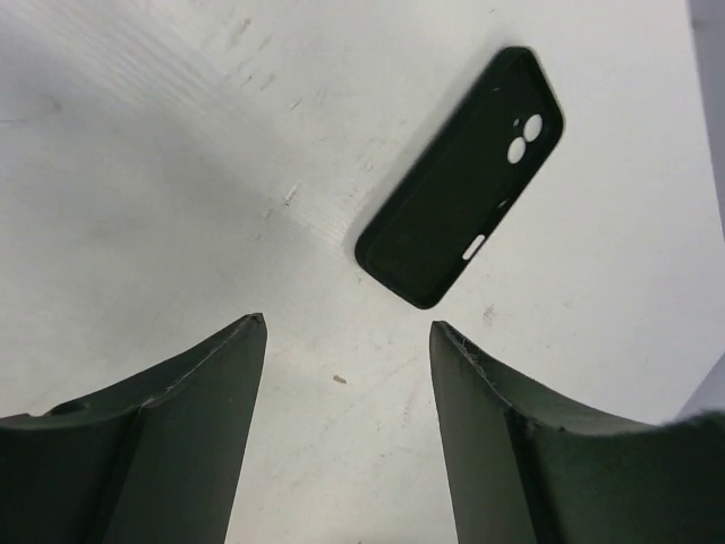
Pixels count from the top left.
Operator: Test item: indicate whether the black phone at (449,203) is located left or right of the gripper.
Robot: right
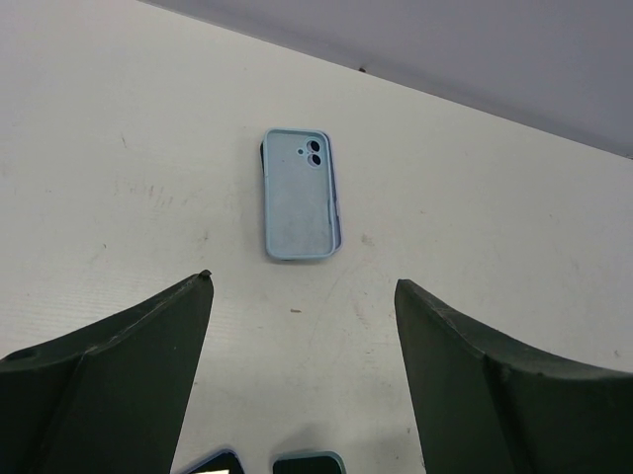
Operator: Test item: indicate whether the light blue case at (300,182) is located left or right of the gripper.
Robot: left
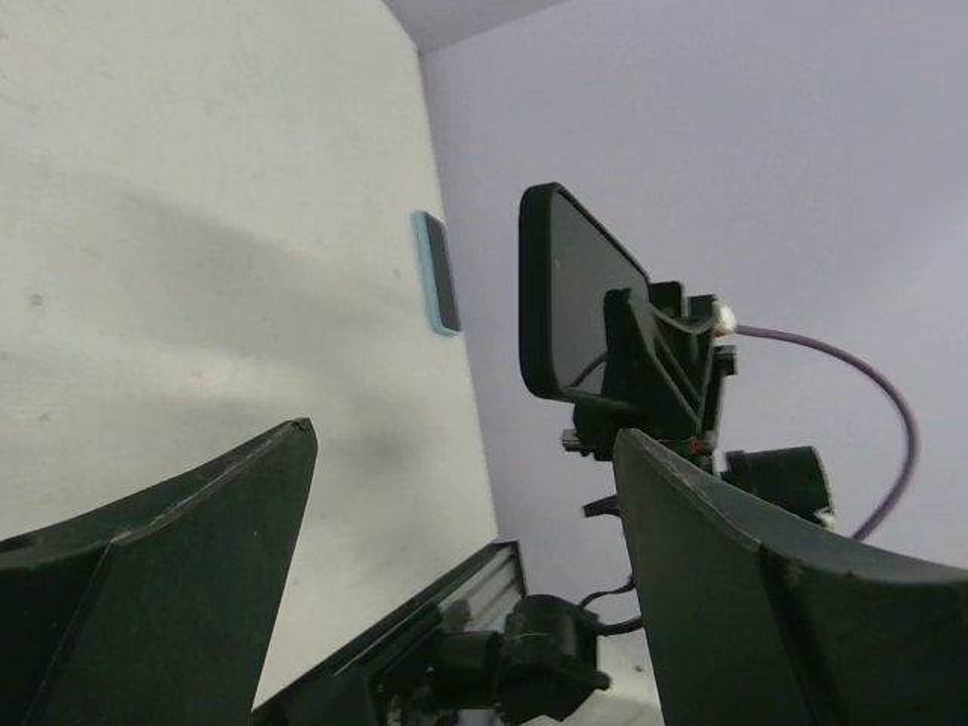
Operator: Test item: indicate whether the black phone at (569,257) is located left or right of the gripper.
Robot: right
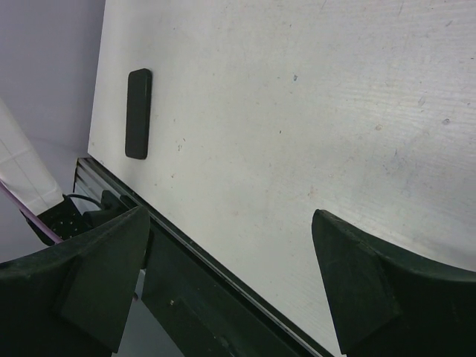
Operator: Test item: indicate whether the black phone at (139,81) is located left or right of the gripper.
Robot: left
